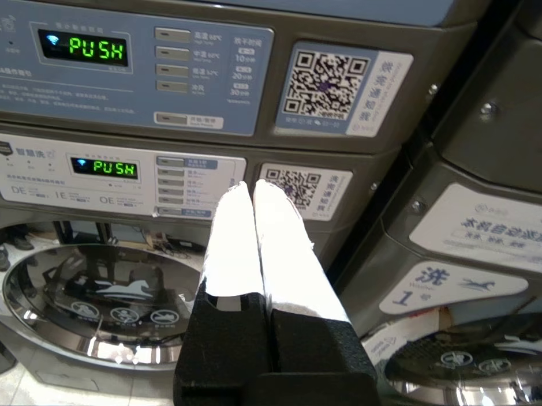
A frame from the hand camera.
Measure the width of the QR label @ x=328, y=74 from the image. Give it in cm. 6.3
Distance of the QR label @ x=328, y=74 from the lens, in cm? 32.0
